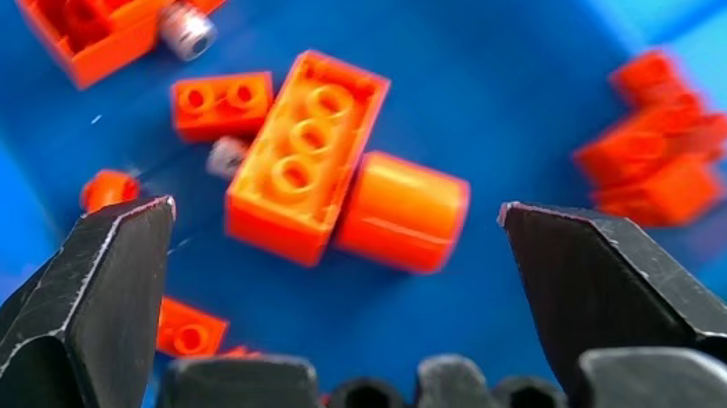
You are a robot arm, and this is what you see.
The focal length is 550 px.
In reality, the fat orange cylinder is 1.3 inches wide.
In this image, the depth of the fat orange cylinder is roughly 6.1 inches.
